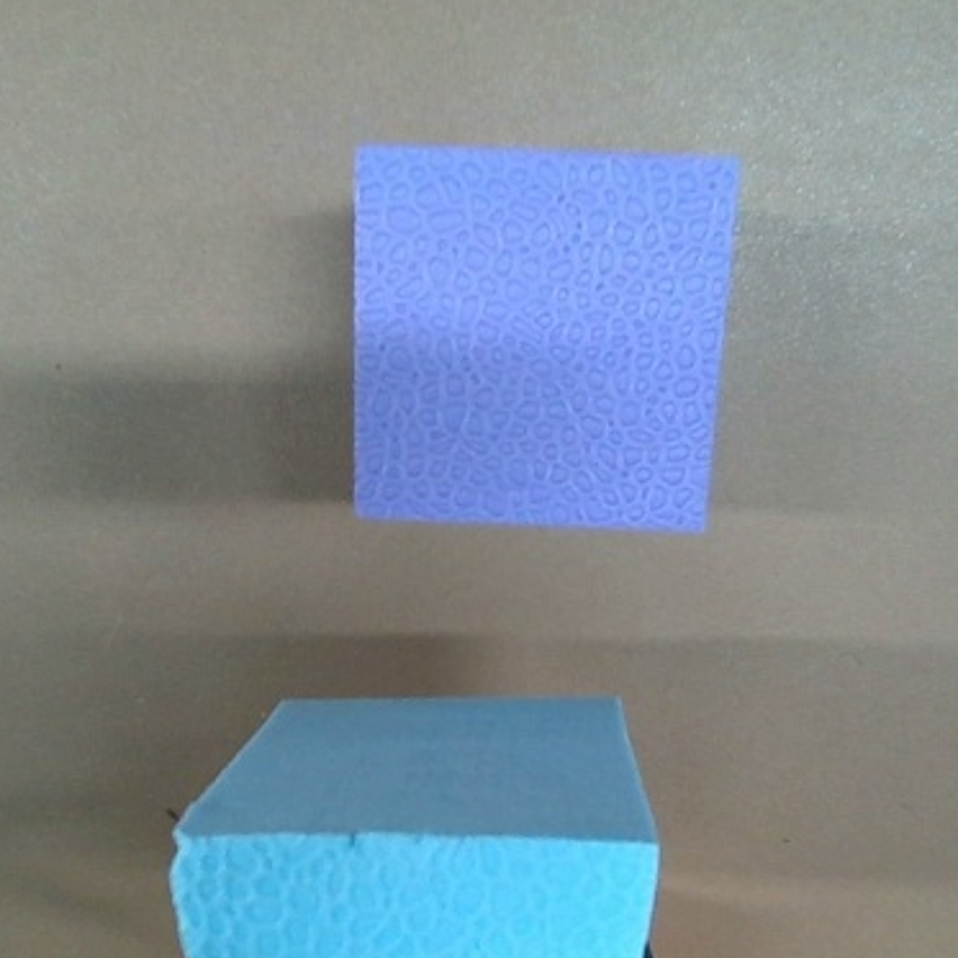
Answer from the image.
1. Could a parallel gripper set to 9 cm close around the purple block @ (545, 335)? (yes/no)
Yes
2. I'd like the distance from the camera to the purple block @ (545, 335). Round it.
15 cm
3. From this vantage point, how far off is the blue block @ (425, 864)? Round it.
12 cm
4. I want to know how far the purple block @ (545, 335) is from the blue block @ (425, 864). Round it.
8 cm
